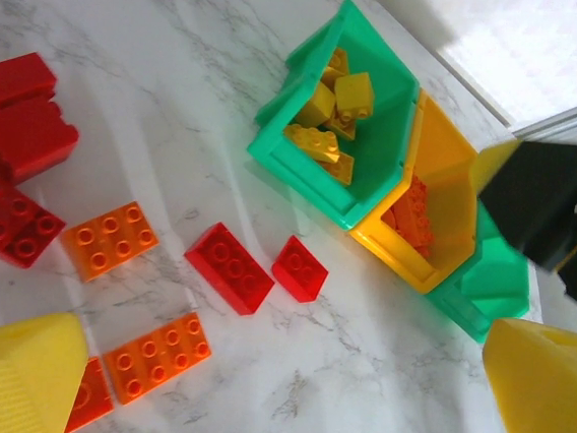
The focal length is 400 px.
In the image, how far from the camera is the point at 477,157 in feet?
0.748

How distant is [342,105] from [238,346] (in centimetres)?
24.4

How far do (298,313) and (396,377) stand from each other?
139 mm

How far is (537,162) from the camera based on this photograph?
0.192 meters

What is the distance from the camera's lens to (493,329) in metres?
0.095

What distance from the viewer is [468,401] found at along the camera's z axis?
0.467m

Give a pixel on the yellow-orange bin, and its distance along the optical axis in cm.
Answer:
(454, 163), 47.7 cm

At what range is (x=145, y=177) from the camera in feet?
0.921

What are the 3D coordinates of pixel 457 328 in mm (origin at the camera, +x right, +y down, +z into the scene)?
(207, 137, 490)

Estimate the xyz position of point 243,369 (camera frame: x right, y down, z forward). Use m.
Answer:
(-0.033, 0.112, 0.292)

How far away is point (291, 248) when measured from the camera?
32.4 cm

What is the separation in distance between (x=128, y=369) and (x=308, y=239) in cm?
19.0

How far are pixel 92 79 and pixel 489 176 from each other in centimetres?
26.2

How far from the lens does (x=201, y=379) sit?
0.885 ft

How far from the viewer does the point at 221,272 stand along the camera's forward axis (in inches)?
10.95

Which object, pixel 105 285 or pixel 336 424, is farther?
pixel 336 424

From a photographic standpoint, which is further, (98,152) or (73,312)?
(98,152)

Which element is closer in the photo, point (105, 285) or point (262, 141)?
point (105, 285)
